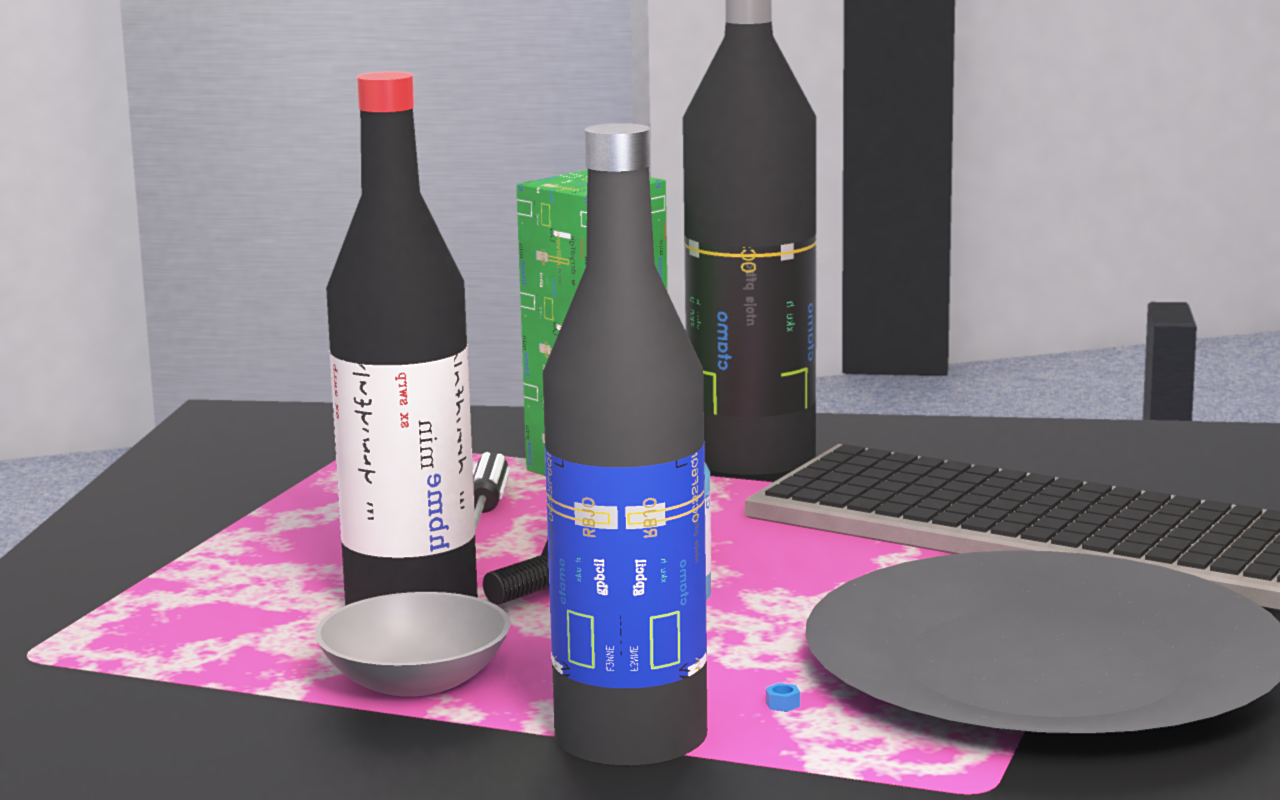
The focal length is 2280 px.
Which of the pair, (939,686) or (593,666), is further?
(939,686)

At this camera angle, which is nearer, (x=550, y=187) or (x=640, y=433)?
(x=640, y=433)

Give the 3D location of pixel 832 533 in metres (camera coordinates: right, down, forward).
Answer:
(0.119, 0.082, 1.405)

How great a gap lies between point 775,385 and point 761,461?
0.173 ft

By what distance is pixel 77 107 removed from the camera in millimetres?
3986

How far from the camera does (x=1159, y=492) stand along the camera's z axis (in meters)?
1.47

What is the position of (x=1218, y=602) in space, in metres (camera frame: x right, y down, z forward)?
(0.314, 0.110, 1.237)

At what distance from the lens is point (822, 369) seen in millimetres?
4530

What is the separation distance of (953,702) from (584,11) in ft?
6.87

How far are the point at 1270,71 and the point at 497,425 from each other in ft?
11.07

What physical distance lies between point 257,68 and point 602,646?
7.397 ft

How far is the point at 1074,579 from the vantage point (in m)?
1.28

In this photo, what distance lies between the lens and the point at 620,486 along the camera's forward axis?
1.05m

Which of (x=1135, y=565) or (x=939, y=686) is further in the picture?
(x=1135, y=565)

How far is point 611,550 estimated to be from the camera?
3.492ft

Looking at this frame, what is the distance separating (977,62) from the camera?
175.24 inches

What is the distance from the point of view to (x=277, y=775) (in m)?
1.09
